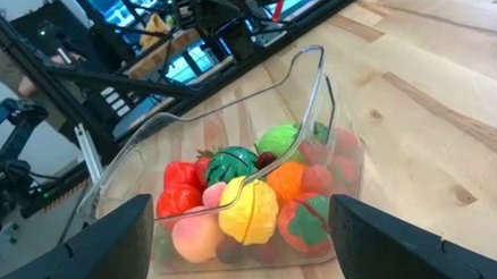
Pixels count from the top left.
**For alignment with the red strawberry seen at x=180, y=172, what lateral step should the arm take, in inches? A rough figure will do.**
Left by 2 inches

